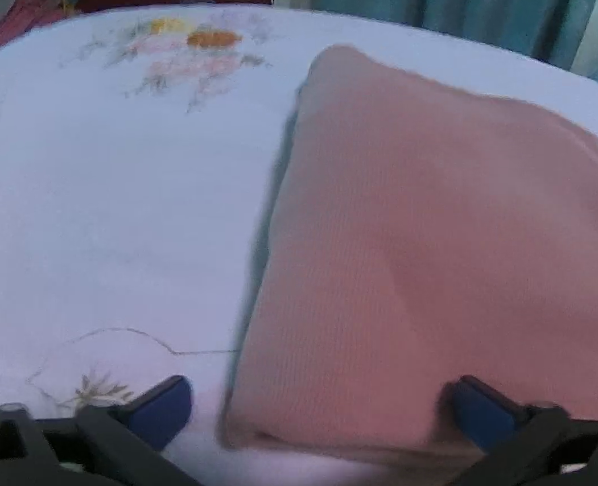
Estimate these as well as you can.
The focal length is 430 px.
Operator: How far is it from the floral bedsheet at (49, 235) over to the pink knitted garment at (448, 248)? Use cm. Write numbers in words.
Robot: nineteen centimetres
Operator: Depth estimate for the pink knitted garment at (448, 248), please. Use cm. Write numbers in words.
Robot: sixteen centimetres
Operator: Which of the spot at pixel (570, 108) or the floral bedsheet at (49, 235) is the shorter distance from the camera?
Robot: the floral bedsheet at (49, 235)
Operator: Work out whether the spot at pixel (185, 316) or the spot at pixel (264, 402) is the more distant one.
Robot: the spot at pixel (185, 316)
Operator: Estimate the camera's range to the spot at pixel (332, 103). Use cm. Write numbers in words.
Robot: twenty centimetres
